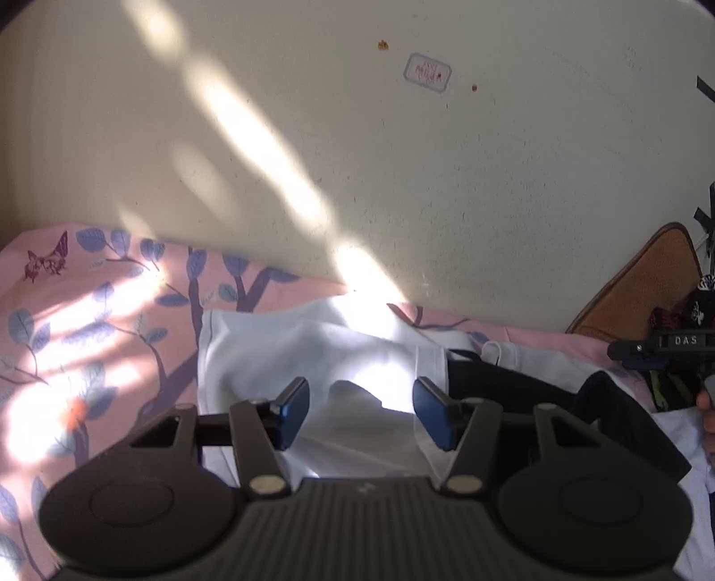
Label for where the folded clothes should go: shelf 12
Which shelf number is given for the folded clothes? Shelf 12
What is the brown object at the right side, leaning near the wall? It is a flat brown panel with a rounded top and a dark edge.
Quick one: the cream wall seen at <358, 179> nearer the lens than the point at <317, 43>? no
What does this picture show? A robot or hand-held gripper is in front of some clothes lying on a patterned sheet beside a plain wall.
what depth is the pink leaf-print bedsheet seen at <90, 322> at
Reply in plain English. Around 18.5 cm.
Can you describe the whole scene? White and black clothes are laid out on a pink sheet printed with bluish leaves and branches, against a pale wall with streaks of sunlight. A dark gripper with two blue-tipped fingers reaches in from the bottom. At the right edge are a brown panel, part of a dark device and someone's fingertips.
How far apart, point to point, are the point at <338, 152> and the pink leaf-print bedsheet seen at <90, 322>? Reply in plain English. Estimated: 23.1 cm.
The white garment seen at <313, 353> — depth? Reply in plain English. 19.6 cm.
